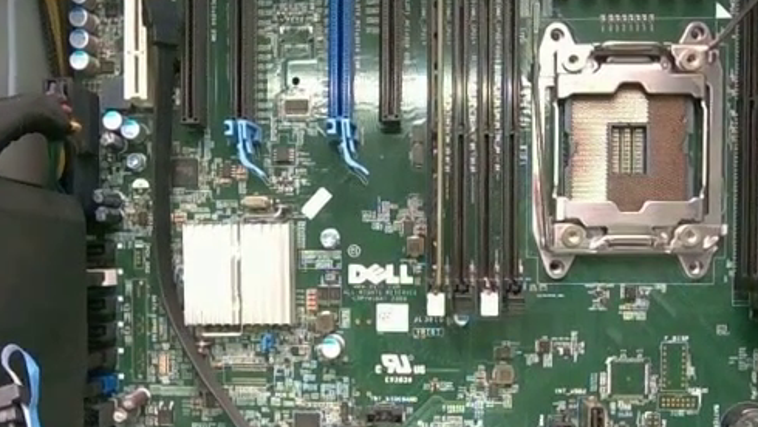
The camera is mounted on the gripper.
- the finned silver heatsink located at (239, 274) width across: 4.6 centimeters.
